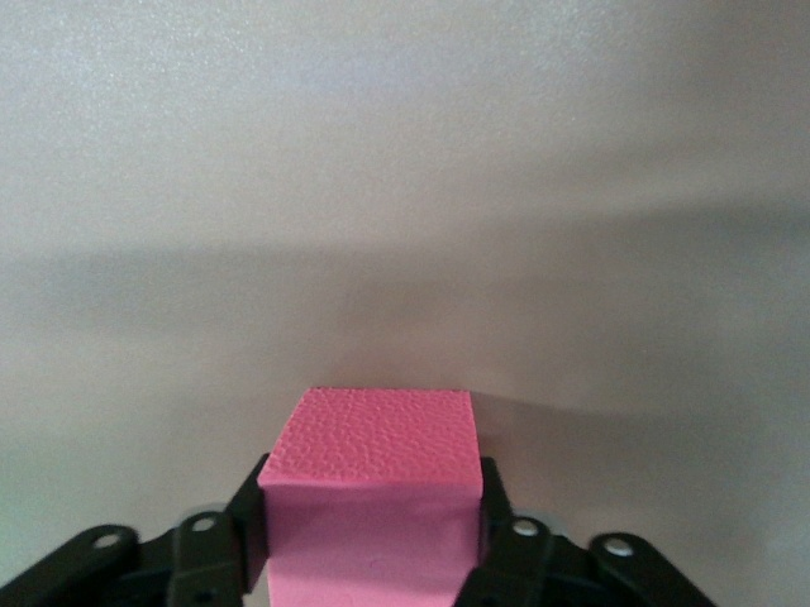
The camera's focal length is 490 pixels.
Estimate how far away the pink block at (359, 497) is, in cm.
12.8
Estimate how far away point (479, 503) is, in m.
0.128
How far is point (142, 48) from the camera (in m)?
0.147
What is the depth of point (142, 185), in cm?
16.0
